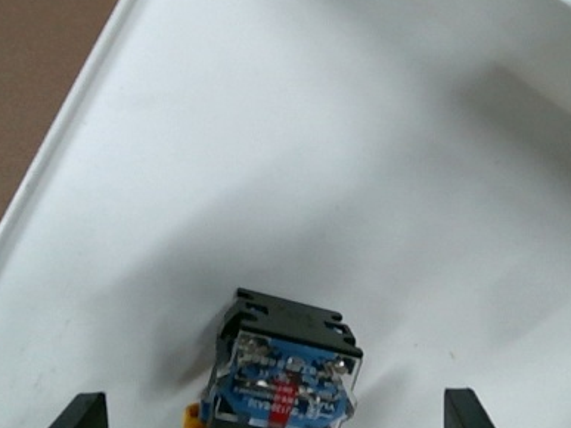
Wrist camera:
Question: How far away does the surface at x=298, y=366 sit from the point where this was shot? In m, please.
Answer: 0.147 metres or so.

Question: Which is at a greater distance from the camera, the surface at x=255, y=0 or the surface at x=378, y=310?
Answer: The surface at x=378, y=310 sits farther back.

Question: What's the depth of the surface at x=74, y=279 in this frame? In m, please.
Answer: 0.160 metres.

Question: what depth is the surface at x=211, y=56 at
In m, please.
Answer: Depth: 0.148 metres.

